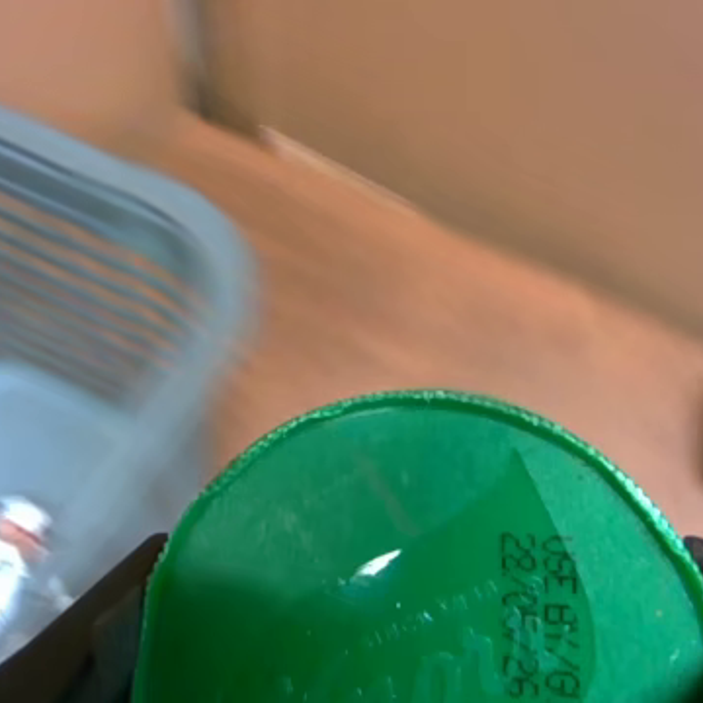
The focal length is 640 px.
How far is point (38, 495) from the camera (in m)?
0.460
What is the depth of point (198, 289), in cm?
26.7
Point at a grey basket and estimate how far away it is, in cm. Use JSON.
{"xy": [4, 280], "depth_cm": 40.5}
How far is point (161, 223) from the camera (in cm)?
28.7
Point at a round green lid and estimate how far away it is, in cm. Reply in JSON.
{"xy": [420, 557], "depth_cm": 7.1}
